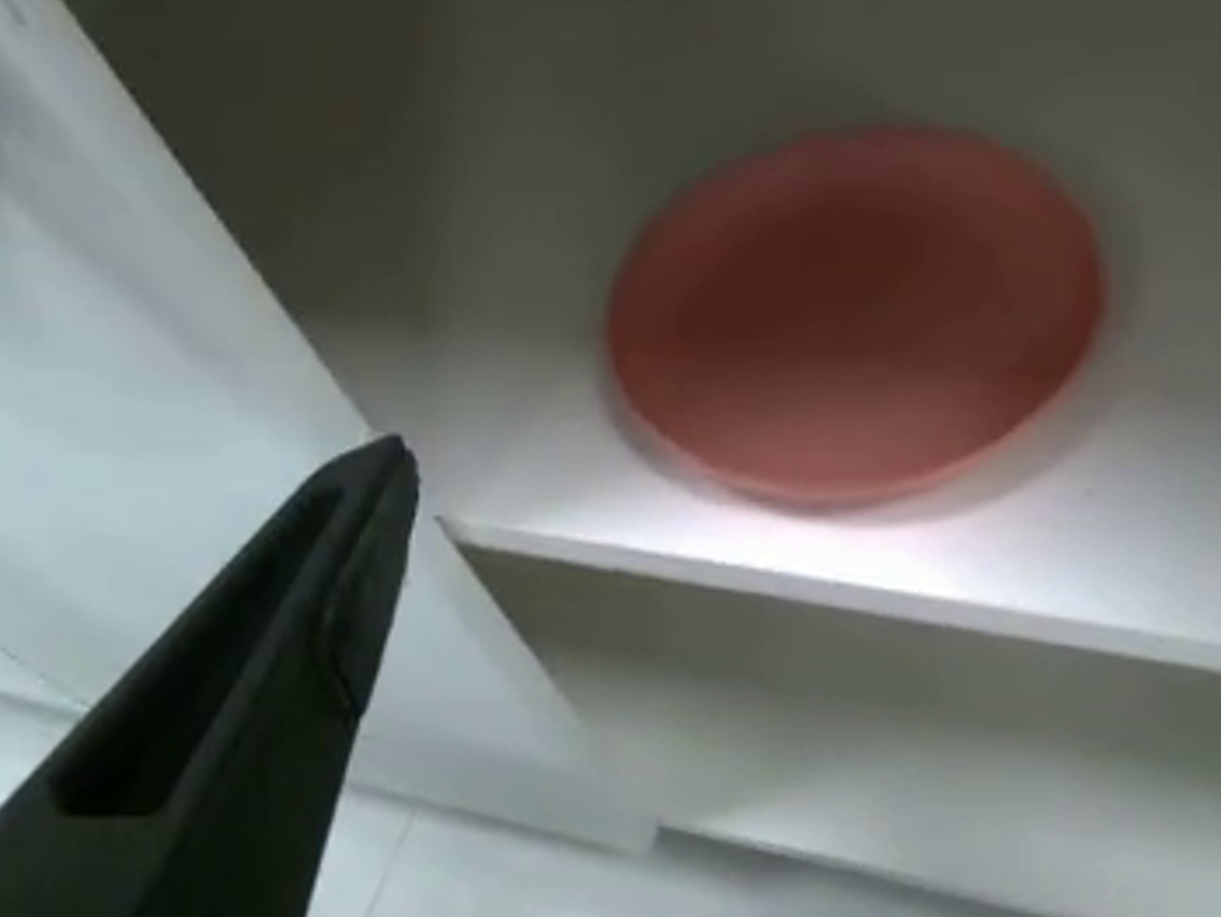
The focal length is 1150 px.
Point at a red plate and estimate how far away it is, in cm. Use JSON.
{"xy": [859, 291], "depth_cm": 36.9}
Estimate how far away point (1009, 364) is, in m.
0.339
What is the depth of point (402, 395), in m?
0.403
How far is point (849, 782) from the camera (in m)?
0.585
